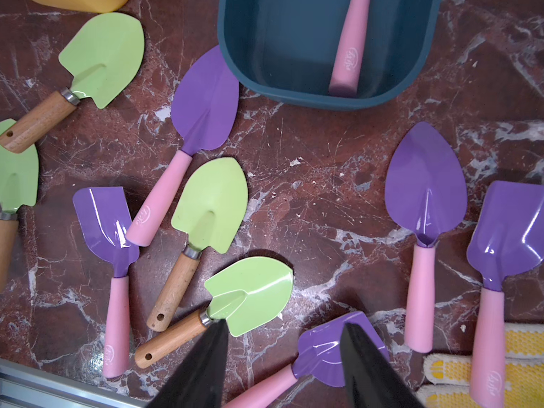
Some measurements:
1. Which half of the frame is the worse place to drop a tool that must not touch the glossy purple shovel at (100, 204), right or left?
left
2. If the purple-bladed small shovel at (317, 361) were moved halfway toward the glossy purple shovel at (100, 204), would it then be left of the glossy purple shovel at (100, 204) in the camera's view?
no
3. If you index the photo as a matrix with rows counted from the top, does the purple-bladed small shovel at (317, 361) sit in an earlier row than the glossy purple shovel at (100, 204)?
no
